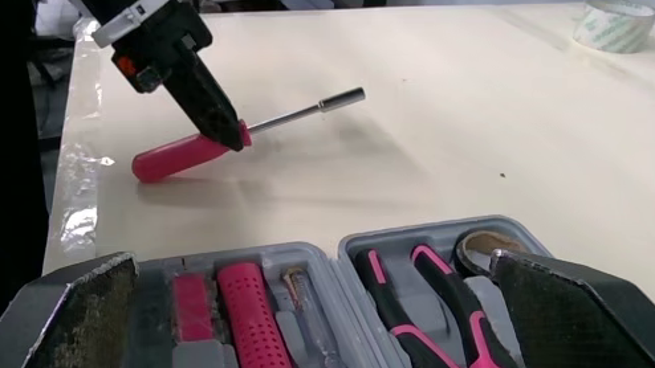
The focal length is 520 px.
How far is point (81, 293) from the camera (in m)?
0.074
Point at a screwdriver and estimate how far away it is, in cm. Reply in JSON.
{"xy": [154, 164], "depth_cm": 35.7}
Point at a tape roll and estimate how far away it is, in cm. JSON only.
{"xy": [617, 25], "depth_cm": 63.1}
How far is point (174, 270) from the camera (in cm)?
27.3
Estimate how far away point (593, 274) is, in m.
0.077
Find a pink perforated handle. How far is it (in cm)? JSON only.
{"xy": [260, 348], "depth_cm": 23.7}
